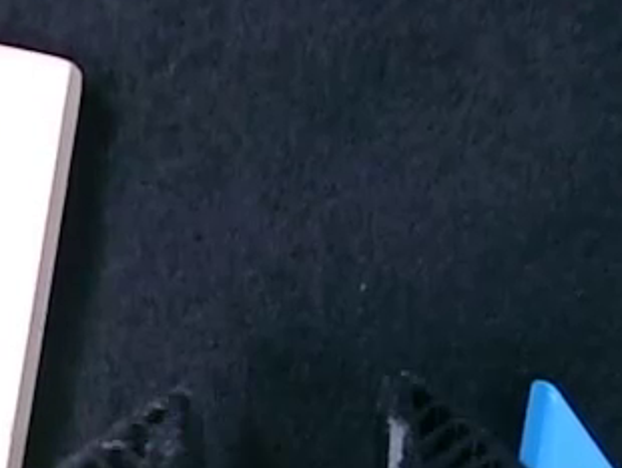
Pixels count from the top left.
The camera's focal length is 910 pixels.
1. The surface at 364,434 — depth? [m] Reply in plain English.
From the lens, the surface at 364,434 is about 0.138 m away.
2. How far does the camera sit from the surface at 87,73? [m] Reply in plain English.
The surface at 87,73 appears at a camera distance of 0.138 m.
3. How far is the surface at 217,93 from me, looking through this camera? [m] Reply in plain English.
From the viewpoint of this photo, the surface at 217,93 is 0.139 m away.
4. I need the actual distance from the surface at 95,187 to the surface at 87,73, not the on-screen one. [m] Reply in plain English.
Taking depth into account, the surface at 95,187 and the surface at 87,73 are 0.017 m apart.
5. What's the depth to the surface at 27,85? [m] Reply in plain English.
The image puts the surface at 27,85 at a depth of 0.131 m.
6. From the camera's point of view, is the surface at 550,227 more than 0.06 m away?
Yes.
